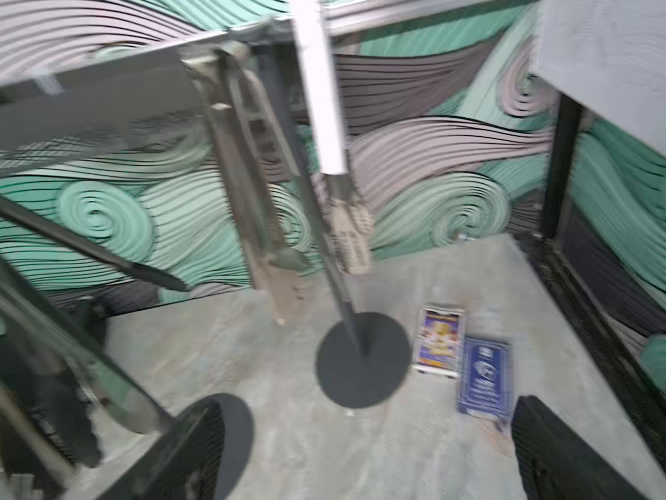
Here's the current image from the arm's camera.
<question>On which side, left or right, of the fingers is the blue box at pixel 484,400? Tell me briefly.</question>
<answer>Looks like right.</answer>
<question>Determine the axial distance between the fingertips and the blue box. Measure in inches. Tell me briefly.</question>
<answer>About 8.4 in, forward only.</answer>
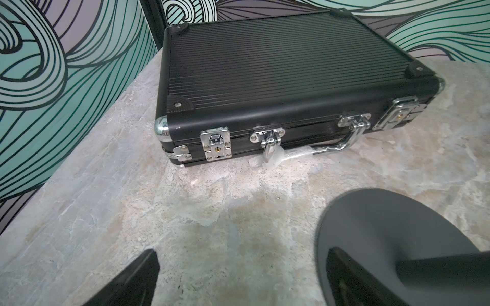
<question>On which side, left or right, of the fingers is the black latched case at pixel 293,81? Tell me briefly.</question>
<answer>Looks like right.</answer>
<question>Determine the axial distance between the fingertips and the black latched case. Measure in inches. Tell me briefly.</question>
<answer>About 5.3 in, forward only.</answer>
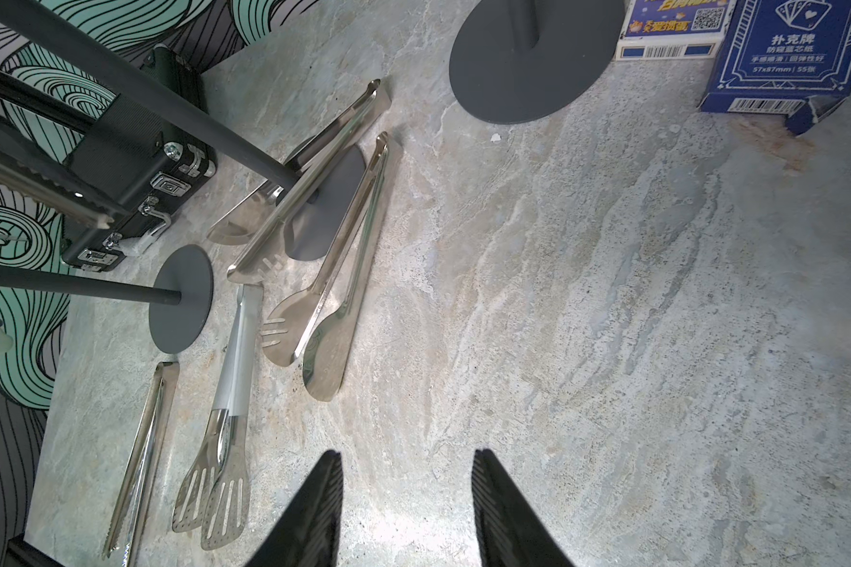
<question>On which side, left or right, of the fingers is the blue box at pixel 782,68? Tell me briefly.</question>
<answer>Looks like right.</answer>
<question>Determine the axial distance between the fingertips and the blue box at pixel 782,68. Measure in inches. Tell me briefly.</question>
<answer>About 6.6 in, forward only.</answer>
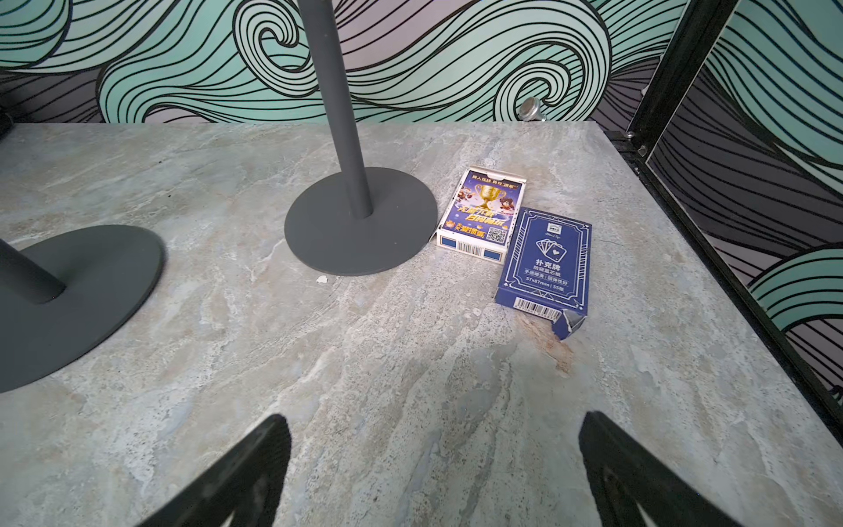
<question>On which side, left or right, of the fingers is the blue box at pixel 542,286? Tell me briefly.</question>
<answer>Looks like right.</answer>
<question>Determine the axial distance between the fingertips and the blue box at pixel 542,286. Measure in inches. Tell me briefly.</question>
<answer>About 4.7 in, forward only.</answer>
